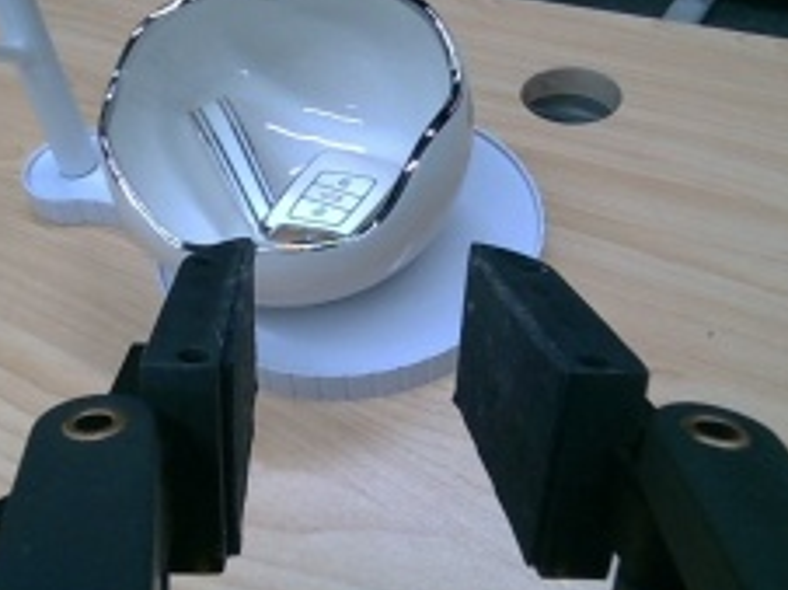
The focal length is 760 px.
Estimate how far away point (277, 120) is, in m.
0.33
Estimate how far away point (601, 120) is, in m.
0.38
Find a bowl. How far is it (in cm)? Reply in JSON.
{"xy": [287, 116], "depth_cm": 32.8}
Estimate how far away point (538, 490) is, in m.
0.08
